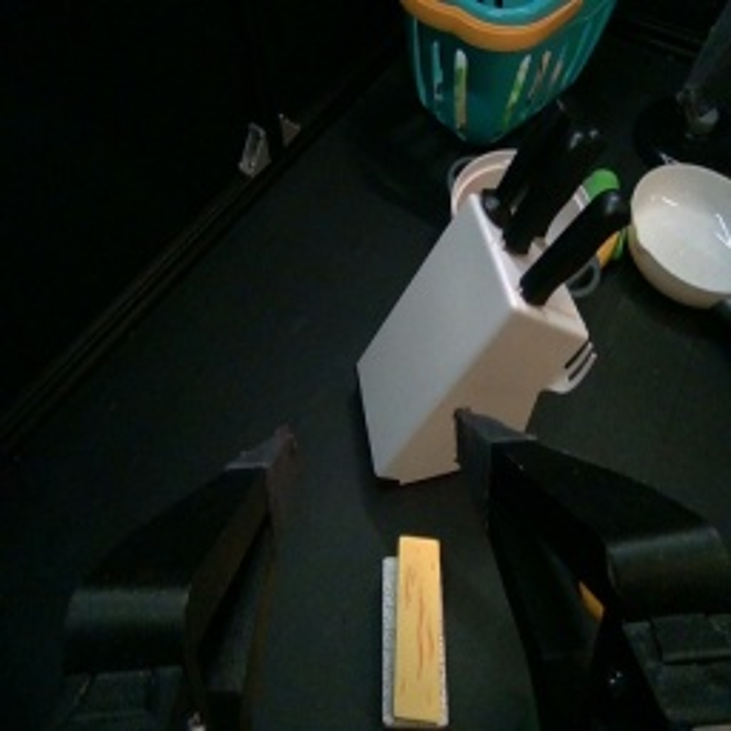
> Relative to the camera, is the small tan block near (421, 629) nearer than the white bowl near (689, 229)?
Yes
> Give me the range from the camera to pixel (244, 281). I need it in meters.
Approximately 0.374 m
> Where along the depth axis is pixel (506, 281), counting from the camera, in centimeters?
Approximately 20.5 cm
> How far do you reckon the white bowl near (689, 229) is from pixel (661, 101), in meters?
Approximately 0.141 m
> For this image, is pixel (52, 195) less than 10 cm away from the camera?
No
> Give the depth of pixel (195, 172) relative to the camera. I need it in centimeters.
Approximately 38.2 cm
